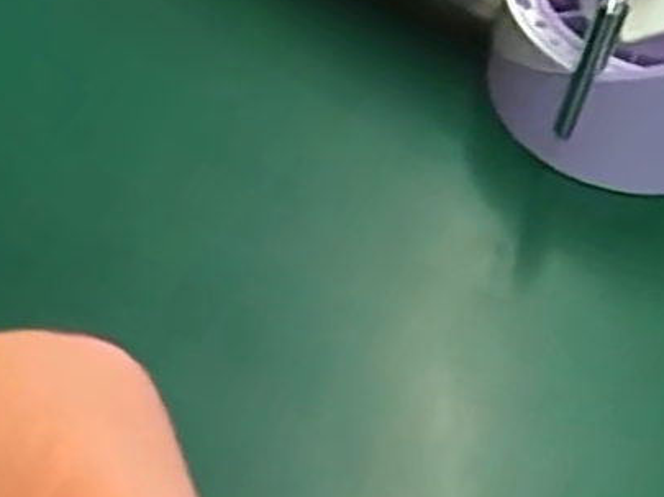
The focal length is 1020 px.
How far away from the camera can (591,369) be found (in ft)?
1.363

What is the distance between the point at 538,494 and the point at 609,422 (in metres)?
0.058

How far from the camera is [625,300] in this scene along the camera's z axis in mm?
379

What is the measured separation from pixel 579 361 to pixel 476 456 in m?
0.083

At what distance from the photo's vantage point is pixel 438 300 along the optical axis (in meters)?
0.424

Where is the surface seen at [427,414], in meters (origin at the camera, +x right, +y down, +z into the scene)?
(0.041, 0.073, 0.469)

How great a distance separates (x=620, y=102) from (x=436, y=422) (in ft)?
0.921

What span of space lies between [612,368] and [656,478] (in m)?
0.063

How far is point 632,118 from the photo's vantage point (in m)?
0.213

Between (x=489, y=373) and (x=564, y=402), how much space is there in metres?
0.031

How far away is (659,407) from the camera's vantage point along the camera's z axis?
41.7cm

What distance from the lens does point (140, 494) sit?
101mm

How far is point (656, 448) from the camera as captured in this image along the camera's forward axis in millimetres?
432

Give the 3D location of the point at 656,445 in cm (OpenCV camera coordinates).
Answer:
(12.8, 7.8, 43.1)

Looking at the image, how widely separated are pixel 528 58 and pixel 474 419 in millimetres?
273

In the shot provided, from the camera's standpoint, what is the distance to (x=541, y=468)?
0.462 metres

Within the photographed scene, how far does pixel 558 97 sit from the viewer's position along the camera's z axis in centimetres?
21.8

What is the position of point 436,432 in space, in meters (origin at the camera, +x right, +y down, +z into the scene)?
(0.046, 0.082, 0.474)

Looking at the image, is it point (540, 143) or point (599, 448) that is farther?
point (599, 448)
